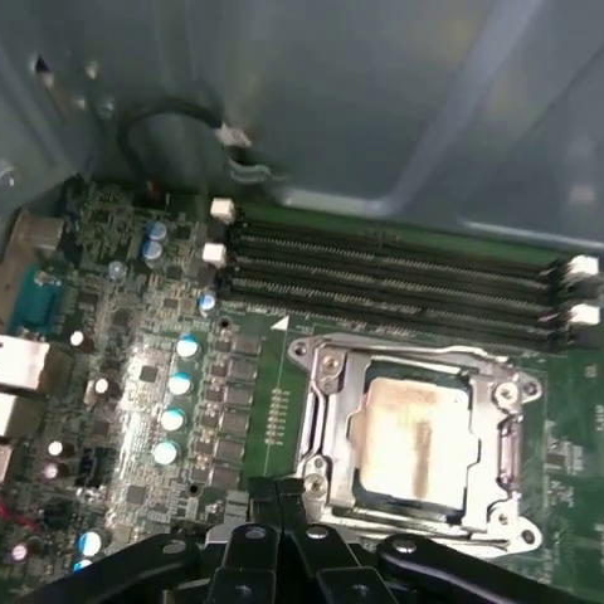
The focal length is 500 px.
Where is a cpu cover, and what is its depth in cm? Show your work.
Location: (327, 420)
Edge pixels: (301, 434), (518, 456)
Size in pixels = sqrt((518 - 301)**2 + (456 - 434)**2) = 218 px
True size ~ 8.3 cm
Distance = focal length * true size / size in pixels = 500 * 8.3 / 218 = 19.0 cm
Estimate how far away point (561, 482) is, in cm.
19.1
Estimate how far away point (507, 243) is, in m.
0.217
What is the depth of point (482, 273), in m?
0.212
